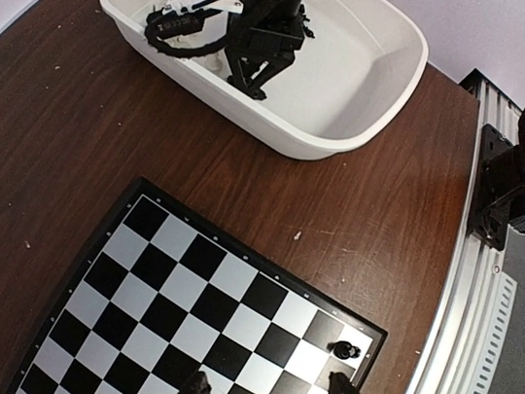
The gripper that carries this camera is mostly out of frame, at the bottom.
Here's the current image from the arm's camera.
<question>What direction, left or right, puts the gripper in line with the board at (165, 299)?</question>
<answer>Left</answer>
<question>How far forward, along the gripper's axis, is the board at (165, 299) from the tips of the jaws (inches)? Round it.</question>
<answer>6 in</answer>
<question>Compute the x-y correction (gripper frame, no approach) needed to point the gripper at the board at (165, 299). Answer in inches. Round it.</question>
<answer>Left: 3 in, then down: 3 in</answer>
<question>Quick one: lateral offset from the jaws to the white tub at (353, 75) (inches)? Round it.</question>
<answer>Right: 4 in</answer>
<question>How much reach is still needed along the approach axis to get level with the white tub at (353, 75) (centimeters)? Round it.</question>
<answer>37 cm</answer>
